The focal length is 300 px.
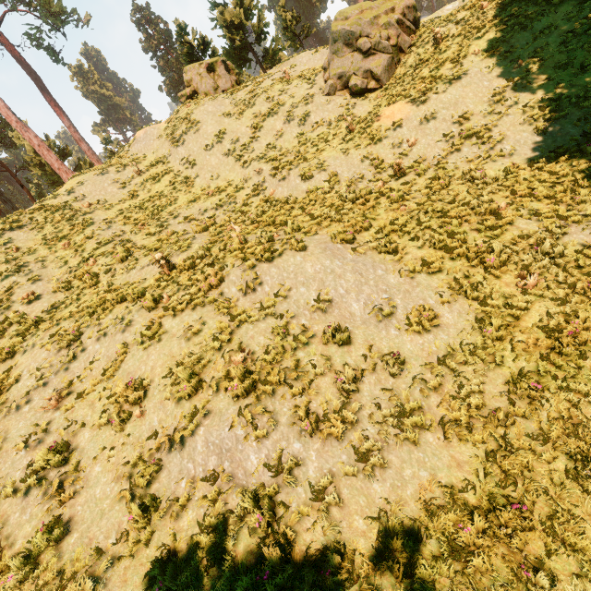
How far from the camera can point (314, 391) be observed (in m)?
6.09

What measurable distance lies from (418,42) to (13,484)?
22737mm

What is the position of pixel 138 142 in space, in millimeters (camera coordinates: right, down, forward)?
(-10031, -9794, 18938)

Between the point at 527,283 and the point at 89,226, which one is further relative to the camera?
the point at 89,226

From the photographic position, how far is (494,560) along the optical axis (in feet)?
13.3

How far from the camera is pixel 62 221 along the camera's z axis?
48.4 feet

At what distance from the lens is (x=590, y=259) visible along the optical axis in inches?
274

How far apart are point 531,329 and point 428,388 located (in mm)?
2640

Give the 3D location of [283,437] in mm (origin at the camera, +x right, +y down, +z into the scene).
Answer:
(-233, 2648, 5520)

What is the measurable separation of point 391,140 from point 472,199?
17.2 ft

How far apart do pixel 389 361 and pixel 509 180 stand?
26.9 ft

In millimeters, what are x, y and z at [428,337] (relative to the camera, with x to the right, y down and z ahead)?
(2994, 949, 6676)

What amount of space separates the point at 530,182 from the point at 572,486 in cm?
891

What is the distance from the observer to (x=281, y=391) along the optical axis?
614 centimetres

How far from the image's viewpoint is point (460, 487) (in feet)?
15.7

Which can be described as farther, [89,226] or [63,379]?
[89,226]

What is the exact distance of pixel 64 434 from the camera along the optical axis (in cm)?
658

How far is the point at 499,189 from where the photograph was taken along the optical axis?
9.67 meters

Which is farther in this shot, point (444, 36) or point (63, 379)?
point (444, 36)

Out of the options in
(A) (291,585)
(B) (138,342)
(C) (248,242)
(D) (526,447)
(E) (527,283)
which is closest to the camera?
(A) (291,585)

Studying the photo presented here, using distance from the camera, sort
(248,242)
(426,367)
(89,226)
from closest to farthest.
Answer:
(426,367), (248,242), (89,226)

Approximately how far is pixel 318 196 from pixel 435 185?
14.2ft

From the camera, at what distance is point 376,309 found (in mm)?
7188
